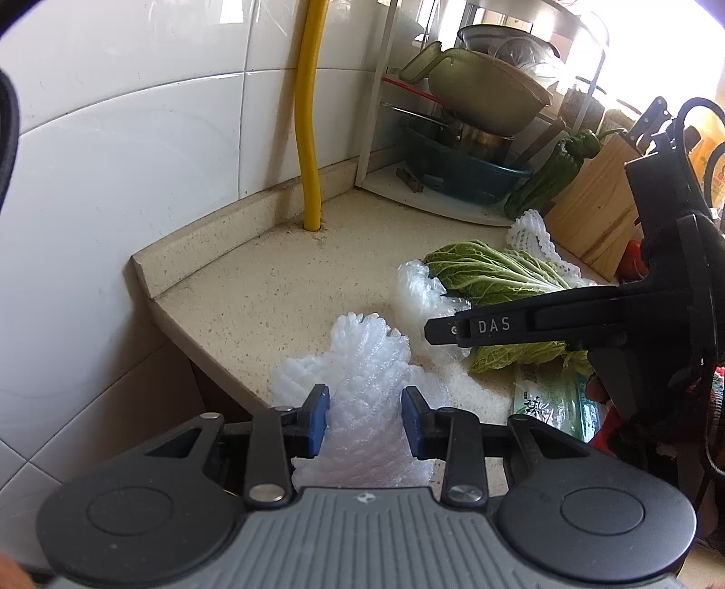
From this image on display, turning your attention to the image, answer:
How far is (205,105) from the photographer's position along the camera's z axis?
8.12 inches

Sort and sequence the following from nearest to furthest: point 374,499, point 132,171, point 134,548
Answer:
1. point 134,548
2. point 374,499
3. point 132,171

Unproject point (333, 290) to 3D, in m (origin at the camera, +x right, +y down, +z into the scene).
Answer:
(-0.028, -0.019, 0.297)

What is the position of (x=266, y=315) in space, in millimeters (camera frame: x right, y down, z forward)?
(-78, 3, 262)

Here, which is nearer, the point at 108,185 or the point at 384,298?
the point at 108,185

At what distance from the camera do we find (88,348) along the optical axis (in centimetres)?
21.5

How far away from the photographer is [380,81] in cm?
33.5

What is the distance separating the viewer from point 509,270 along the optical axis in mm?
300

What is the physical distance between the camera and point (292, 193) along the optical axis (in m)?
0.343

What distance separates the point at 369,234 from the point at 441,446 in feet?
1.000

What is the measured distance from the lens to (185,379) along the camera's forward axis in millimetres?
355

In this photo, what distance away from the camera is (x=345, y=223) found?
37.7 centimetres

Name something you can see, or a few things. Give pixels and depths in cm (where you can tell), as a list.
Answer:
- wooden knife block (594, 213): 41.0 cm
- dish rack (427, 199): 44.1 cm
- plastic bag (417, 290): 24.0 cm
- yellow pipe (306, 136): 29.4 cm
- green packet (553, 399): 24.7 cm
- white foam net (367, 354)

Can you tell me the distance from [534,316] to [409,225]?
28.7 centimetres

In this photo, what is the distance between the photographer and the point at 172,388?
33.9cm

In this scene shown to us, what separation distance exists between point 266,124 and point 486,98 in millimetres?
285

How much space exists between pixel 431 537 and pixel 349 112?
422mm

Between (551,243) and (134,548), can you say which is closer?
(134,548)
